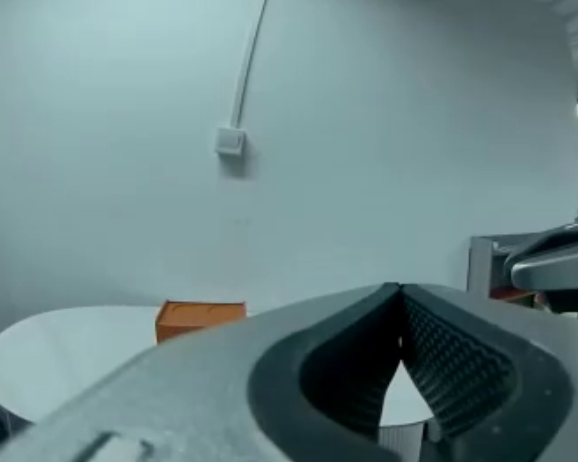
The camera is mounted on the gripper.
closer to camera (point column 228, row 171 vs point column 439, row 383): point column 439, row 383
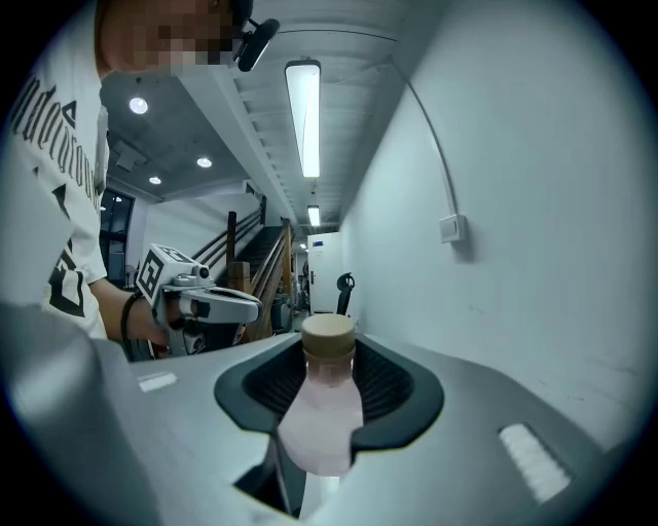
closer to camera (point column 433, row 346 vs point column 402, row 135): point column 433, row 346
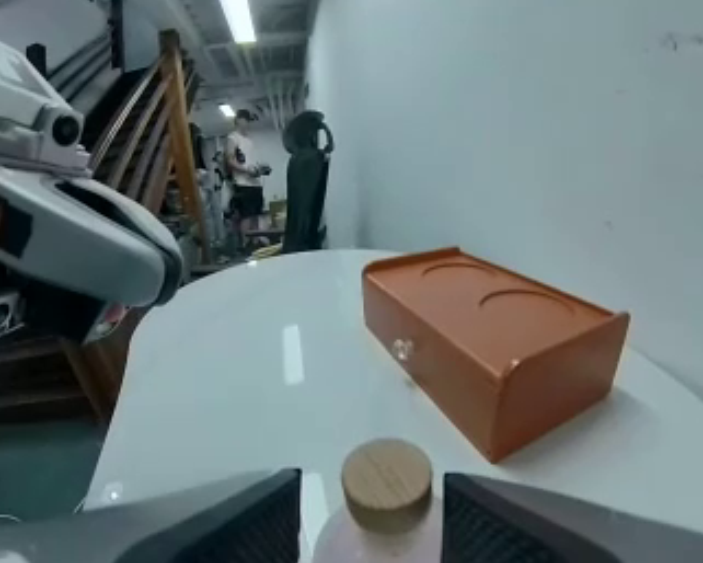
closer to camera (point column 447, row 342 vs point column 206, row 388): point column 447, row 342
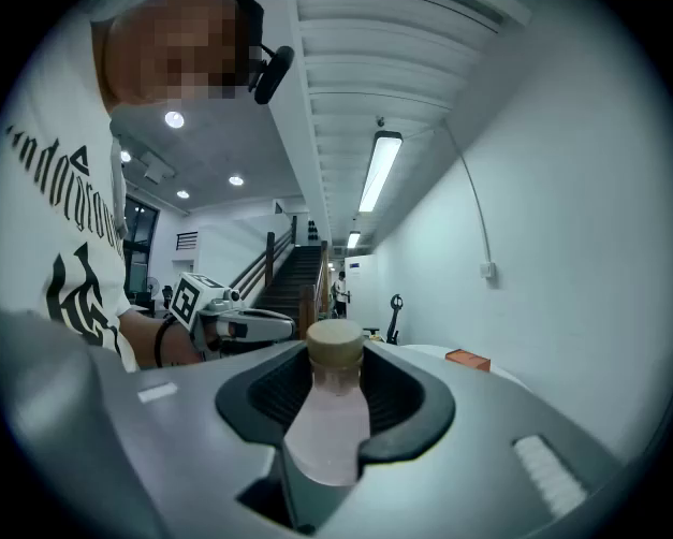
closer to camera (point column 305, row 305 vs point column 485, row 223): point column 485, row 223
